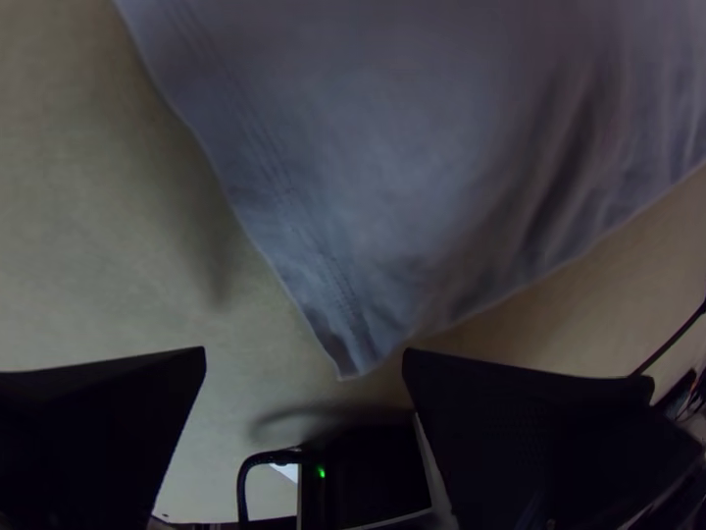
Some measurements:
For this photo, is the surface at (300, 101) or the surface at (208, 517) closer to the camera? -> surface at (300, 101)
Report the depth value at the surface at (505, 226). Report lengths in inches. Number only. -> 4.6
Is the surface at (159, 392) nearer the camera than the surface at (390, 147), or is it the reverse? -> surface at (159, 392)
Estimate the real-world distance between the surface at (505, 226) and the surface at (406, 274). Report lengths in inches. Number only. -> 1.6
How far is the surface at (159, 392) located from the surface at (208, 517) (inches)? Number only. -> 10.0
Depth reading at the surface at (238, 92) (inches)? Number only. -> 3.4
